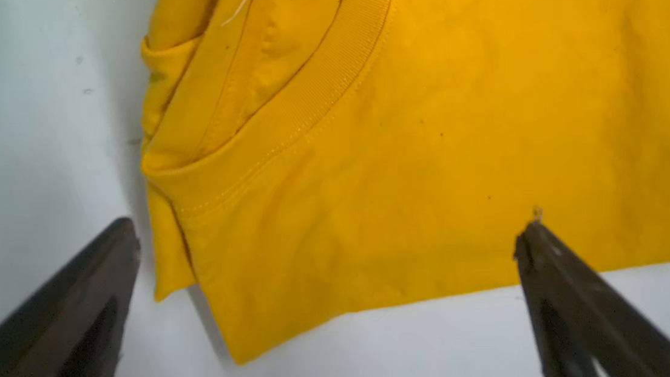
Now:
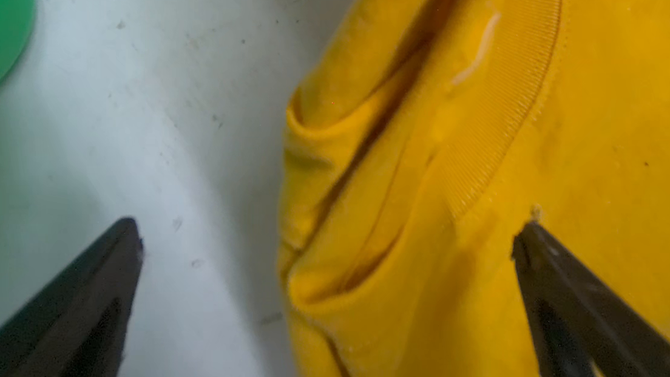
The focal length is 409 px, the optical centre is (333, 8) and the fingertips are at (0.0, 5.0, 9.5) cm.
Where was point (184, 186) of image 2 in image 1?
[89, 33]
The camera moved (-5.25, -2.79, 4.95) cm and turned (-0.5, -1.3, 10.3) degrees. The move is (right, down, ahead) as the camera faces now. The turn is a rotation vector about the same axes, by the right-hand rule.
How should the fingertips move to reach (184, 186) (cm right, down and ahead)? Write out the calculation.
Match in image 1: (89, 33)
Lens distortion: small, but non-square pixels can throw off triangulation
Estimated depth ~ 13.8 cm
Right of the camera ~ -5.1 cm
Down from the camera ~ 5.6 cm
Offset = (right, down, depth) - fingertips = (-5.1, 5.6, 13.8) - (0.0, 5.0, 9.5) = (-5.1, 0.6, 4.3) cm
Is that point where the fingertips would close? no
